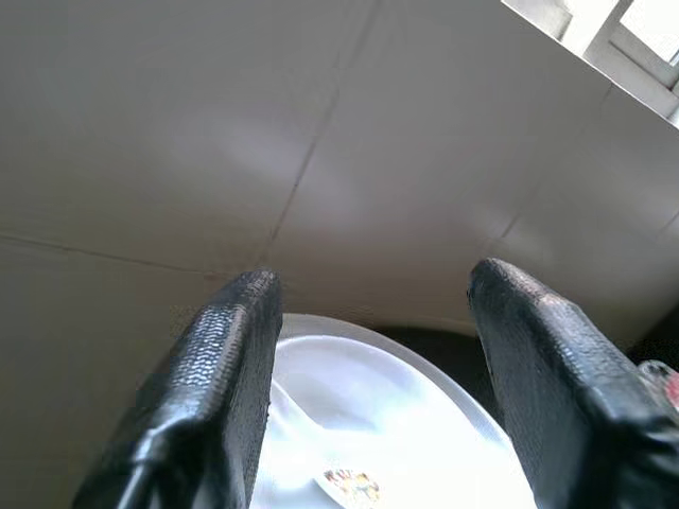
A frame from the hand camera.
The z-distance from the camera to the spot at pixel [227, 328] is 69 mm.
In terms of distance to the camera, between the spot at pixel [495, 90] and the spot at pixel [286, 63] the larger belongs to the spot at pixel [495, 90].
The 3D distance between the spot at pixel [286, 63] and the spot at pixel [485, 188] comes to 193 mm.
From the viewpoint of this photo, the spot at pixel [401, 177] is 326 mm away.
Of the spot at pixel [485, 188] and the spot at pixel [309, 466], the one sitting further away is the spot at pixel [485, 188].
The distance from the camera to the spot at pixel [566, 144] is 357 mm.
